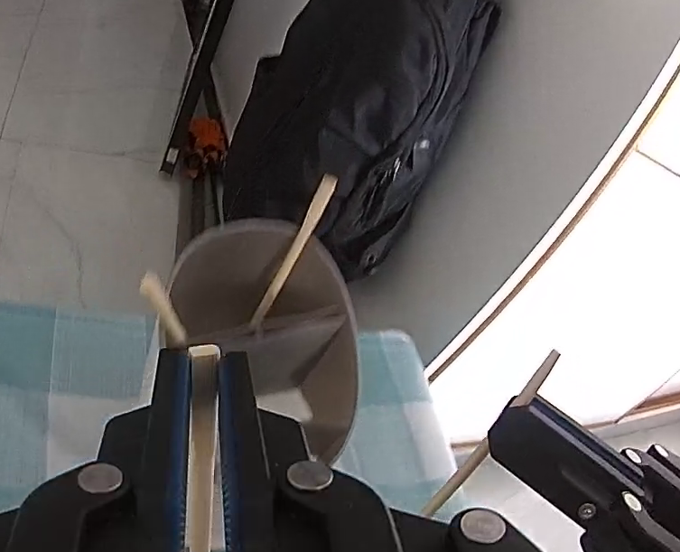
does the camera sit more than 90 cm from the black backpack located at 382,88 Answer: No.
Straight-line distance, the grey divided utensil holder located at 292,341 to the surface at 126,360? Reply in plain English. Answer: Between the grey divided utensil holder located at 292,341 and the surface at 126,360, the distance is 16.0 cm.
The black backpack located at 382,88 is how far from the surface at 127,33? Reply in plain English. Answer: The vector from the surface at 127,33 to the black backpack located at 382,88 has a length of 143.5 cm.
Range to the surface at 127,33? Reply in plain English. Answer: Looking through the camera, the surface at 127,33 is about 158.7 cm away.
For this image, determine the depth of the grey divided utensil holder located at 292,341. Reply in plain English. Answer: The z-distance from the camera to the grey divided utensil holder located at 292,341 is 28.1 cm.
